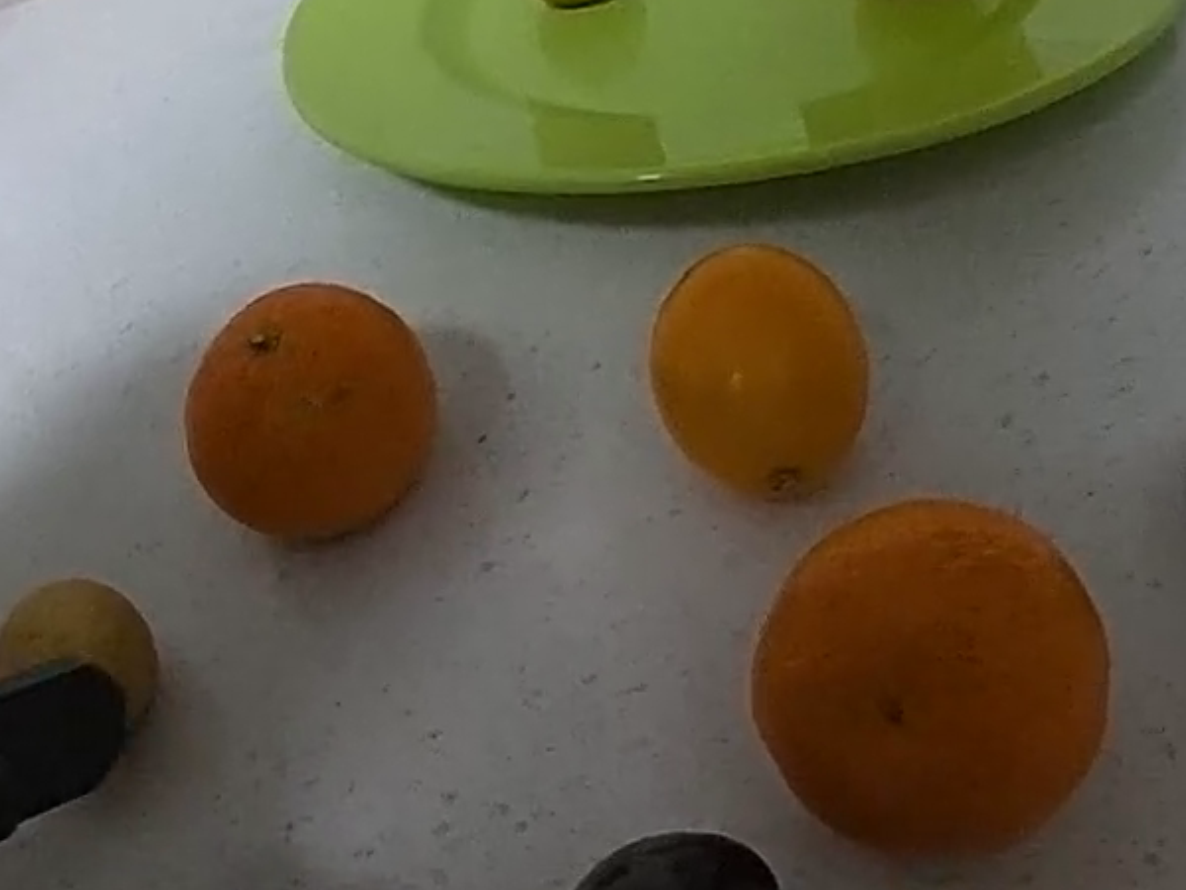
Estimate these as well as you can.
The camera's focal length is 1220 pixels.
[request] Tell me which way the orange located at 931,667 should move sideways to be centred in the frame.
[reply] left
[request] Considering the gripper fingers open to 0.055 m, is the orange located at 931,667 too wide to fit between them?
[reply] no
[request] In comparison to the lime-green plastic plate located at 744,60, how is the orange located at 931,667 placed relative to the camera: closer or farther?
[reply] closer
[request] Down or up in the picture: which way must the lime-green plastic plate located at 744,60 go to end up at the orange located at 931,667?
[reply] down
